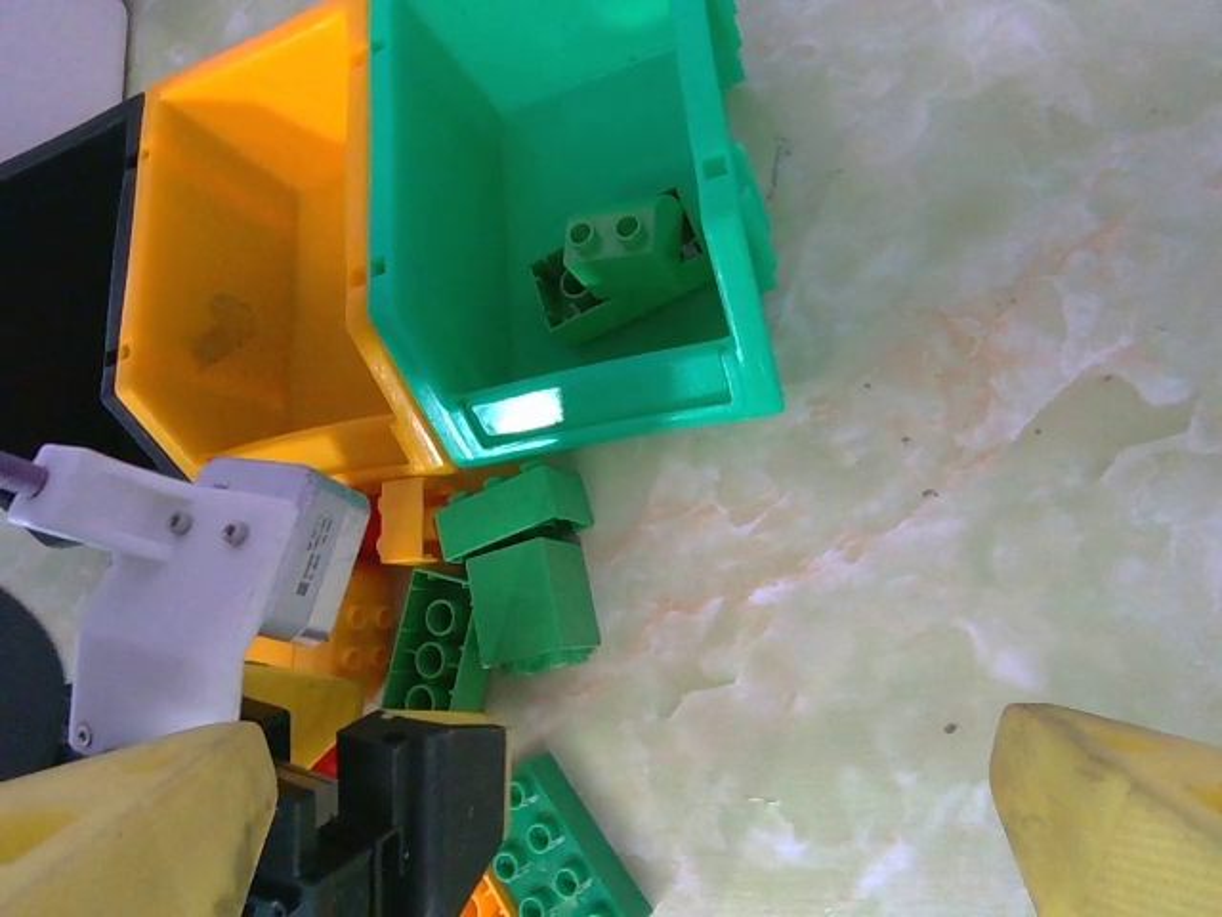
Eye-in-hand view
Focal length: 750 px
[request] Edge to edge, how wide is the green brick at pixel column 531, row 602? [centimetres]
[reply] Approx. 4.2cm
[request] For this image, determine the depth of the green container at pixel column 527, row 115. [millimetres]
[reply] Approx. 328mm
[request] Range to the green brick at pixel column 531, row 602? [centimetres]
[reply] Approx. 25.3cm
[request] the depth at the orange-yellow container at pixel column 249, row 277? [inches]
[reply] Approx. 13.4in
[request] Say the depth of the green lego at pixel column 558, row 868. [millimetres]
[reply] Approx. 244mm
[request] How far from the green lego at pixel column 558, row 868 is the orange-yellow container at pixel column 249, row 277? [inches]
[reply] Approx. 11.1in
